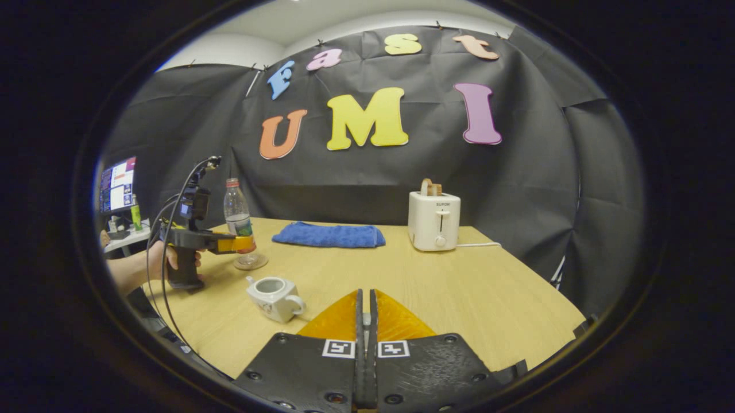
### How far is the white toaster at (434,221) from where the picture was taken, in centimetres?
Estimated at 44.8 cm.

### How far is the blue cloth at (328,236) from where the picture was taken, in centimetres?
Estimated at 56.6 cm.

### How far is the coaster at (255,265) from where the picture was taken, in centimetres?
Estimated at 36.1 cm.

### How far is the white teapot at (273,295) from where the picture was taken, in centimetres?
Estimated at 18.1 cm.

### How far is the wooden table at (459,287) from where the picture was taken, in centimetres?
Estimated at 28.6 cm.

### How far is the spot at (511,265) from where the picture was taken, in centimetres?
Estimated at 32.7 cm.

